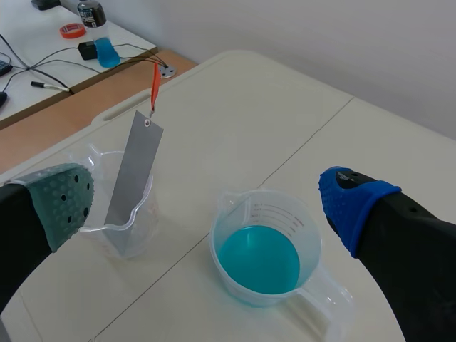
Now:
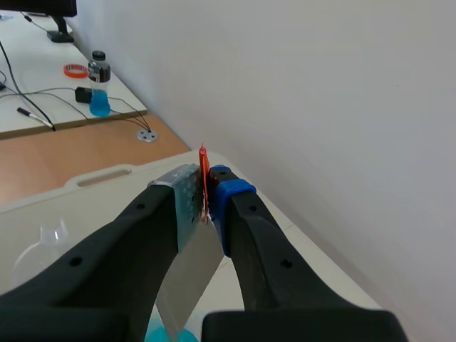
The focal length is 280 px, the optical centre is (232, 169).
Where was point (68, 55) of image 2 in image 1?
[60, 18]
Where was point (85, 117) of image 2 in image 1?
[97, 72]
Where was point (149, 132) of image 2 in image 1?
[167, 68]
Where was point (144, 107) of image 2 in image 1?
[154, 45]
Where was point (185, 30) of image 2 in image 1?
out of view
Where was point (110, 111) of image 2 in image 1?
[120, 59]
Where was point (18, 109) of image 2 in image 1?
[32, 83]
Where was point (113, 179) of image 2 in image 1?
[138, 104]
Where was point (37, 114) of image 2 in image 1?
[50, 82]
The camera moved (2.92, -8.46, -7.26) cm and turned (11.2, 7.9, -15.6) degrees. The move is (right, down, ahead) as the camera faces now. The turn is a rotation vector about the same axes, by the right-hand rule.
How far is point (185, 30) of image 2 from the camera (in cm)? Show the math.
Same point in image 1: out of view, so can't triangulate
Estimated depth: about 83.9 cm
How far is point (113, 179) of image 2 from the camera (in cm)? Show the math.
Same point in image 1: (138, 104)
Lens distortion: small
With the camera's turn undone = (138, 104) rotated by (-11.2, -7.9, 15.6) degrees = (112, 129)
Shift in y = 129 - 179 = -50 px
Pixels from centre = 129 - 169 = -40 px
Depth = (focal length * move down - pixels from centre * move ahead) / shift = (280 * (-8.46) - (-40) * (-7.26)) / (-50) = (-2368.8 - 290.4) / (-50) = -2659.2 / (-50) = 53.2 cm
